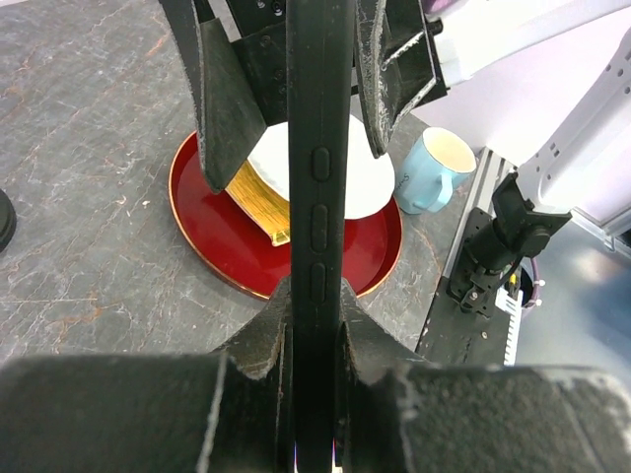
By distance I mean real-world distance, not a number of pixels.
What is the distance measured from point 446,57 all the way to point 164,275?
32.4 cm

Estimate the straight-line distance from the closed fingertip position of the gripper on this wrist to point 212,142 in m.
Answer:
0.079

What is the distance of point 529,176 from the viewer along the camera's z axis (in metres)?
0.453

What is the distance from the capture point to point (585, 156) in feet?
1.272

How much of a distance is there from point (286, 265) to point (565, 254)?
52.6 cm

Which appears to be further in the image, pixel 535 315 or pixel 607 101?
pixel 535 315

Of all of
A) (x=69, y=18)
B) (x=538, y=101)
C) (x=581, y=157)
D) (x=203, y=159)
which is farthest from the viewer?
(x=538, y=101)

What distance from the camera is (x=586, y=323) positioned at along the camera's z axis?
0.591 metres

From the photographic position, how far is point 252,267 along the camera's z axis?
423mm

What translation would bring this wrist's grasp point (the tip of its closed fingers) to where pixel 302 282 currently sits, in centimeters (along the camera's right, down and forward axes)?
(-0.3, -0.8, -5.8)

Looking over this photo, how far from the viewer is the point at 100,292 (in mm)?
361

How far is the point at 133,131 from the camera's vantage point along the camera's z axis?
48.0 cm

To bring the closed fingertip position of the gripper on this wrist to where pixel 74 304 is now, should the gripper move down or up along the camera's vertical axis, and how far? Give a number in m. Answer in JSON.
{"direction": "down", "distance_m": 0.043}

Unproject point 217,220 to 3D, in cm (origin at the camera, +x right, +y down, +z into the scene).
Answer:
(-11.8, -2.0, 44.1)

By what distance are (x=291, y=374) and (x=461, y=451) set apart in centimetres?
7.0

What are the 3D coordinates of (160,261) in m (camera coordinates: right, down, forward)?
(-0.167, 0.025, 0.399)

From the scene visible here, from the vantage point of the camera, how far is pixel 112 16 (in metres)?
0.588

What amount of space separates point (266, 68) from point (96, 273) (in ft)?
0.903

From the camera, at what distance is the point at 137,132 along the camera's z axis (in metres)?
0.482

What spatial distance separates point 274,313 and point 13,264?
36.1 cm

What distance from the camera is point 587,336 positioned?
1.887 ft

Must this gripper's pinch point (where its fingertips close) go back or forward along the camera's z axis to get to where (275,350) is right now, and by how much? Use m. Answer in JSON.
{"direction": "back", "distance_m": 0.069}

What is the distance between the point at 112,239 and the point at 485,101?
2.192 feet

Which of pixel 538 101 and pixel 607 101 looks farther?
pixel 538 101

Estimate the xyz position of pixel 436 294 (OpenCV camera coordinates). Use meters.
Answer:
(0.154, 0.075, 0.515)

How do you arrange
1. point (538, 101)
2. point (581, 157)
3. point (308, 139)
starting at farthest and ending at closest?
point (538, 101) > point (581, 157) > point (308, 139)
